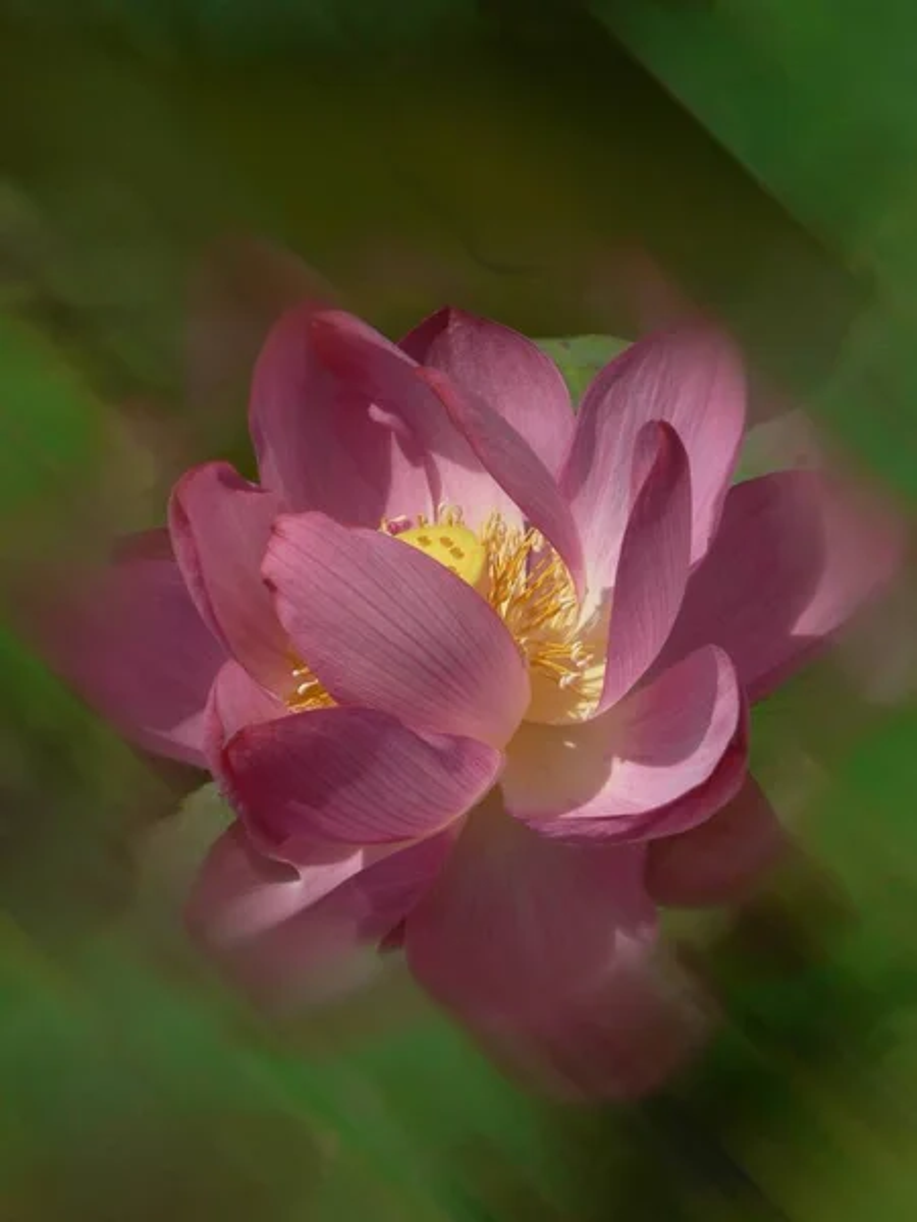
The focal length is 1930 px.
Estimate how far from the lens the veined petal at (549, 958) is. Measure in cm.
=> 46.2
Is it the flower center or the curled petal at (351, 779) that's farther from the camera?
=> flower center
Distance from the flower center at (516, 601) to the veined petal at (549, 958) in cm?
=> 10.6
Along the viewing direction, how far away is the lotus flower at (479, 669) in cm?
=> 45.5
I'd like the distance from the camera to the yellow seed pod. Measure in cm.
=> 50.7
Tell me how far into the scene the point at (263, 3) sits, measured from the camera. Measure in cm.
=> 51.1
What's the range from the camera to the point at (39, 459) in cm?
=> 52.1
